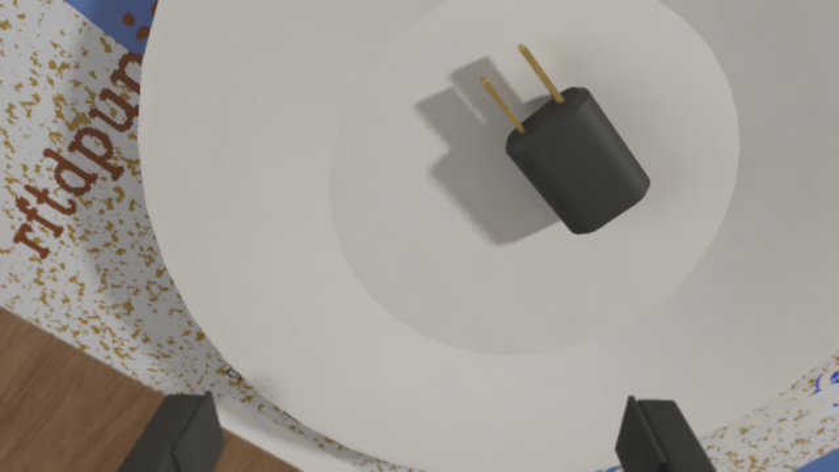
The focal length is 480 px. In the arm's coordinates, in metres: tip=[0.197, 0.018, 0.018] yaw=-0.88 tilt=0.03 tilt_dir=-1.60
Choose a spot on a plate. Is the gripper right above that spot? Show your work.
Plate: pixel (446, 257)
Going straight down, the gripper lands at: (418, 242)
Error right in the picture ≈ 0.009 m
Error up in the picture ≈ -0.006 m
Picture right, in the arm's axes = (cos(yaw), sin(yaw)) = (cos(-0.88), sin(-0.88)) = (0.637, -0.771)
Picture up, in the arm's axes = (-sin(yaw), cos(yaw)) = (0.771, 0.637)
Move = error right * picture right + error up * picture up = 0.009 * (0.637, -0.771) + (-0.006) * (0.771, 0.637) = (0.001, -0.011) m
New position = tip + move = (0.197, 0.018) + (0.001, -0.011) = (0.198, 0.007) m
Length of the move = sqrt(0.001^2 + (-0.011)^2) = 0.011 m
Lined up (within 0.02 m)? 0.011 < 0.02, so yes
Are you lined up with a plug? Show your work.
Plug: pixel (574, 156)
Going straight down, the gripper lands at: (418, 242)
Error right in the picture ≈ 0.043 m
Error up in the picture ≈ 0.036 m
Picture right, in the arm's axes = (cos(yaw), sin(yaw)) = (cos(-0.88), sin(-0.88)) = (0.637, -0.771)
Picture up, in the arm's axes = (-sin(yaw), cos(yaw)) = (0.771, 0.637)
Move = error right * picture right + error up * picture up = 0.043 * (0.637, -0.771) + 0.036 * (0.771, 0.637) = (0.055, -0.010) m
New position = tip + move = (0.197, 0.018) + (0.055, -0.010) = (0.252, 0.008) m
Length of the move = sqrt(0.055^2 + (-0.010)^2) = 0.056 m
Lined up (within 0.02 m)? 0.056 >= 0.02, so no
